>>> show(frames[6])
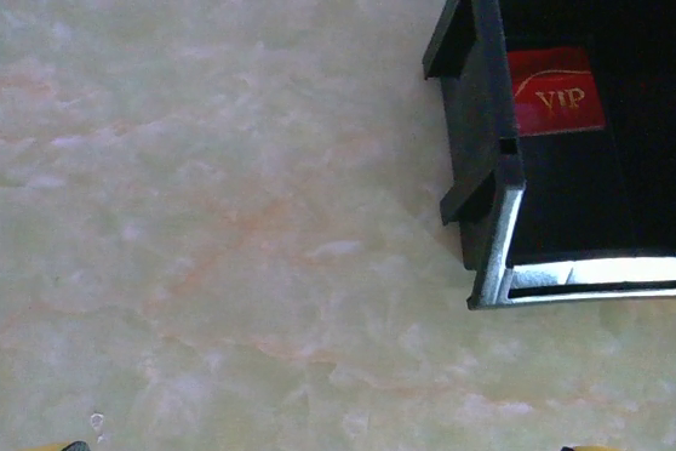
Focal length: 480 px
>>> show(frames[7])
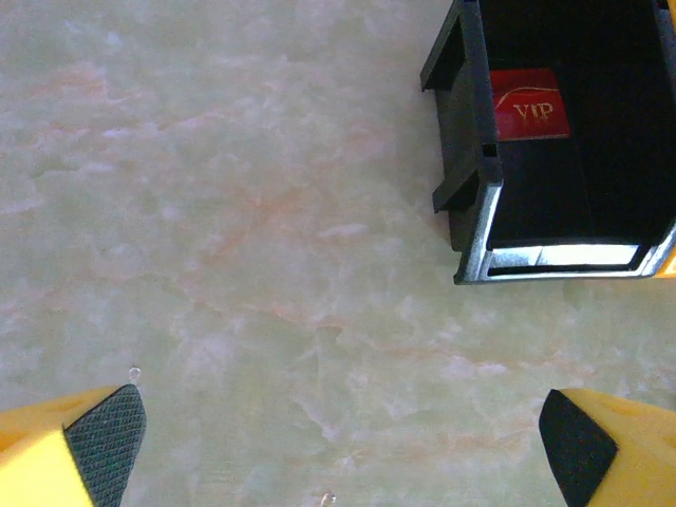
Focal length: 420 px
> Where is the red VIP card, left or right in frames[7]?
right
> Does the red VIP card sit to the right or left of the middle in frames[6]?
right
